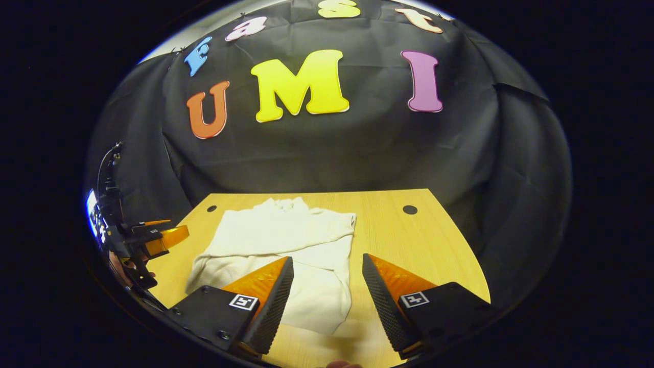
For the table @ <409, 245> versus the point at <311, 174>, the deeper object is the point at <311, 174>.
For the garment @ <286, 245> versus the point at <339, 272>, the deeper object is the garment @ <286, 245>.
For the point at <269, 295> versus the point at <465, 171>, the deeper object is the point at <465, 171>.
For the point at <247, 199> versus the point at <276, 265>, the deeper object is the point at <247, 199>.
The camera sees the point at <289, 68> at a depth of 0.431m.
